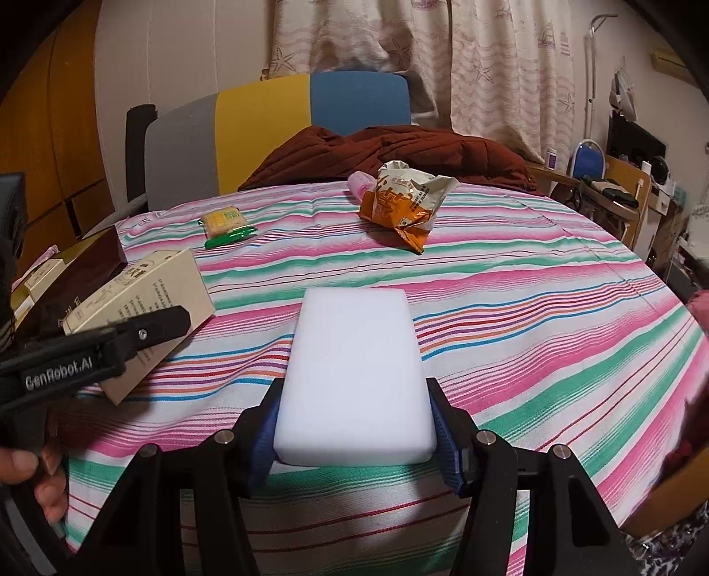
Prompt: Work out how far the surface at [478, 200] is from the camera's viewpoint.
A: 382 millimeters
B: 605 millimeters
C: 959 millimeters
Response: A: 382 millimeters

Prompt: Of the white sponge block at [355, 372] and the surface at [248, 236], which is a longer way from the camera?
A: the surface at [248, 236]
B: the white sponge block at [355, 372]
Response: A: the surface at [248, 236]

Prompt: Could you estimate how far the striped tablecloth at [510, 310] is from the camera?
A: 170 millimeters
B: 89 millimeters
Response: A: 170 millimeters

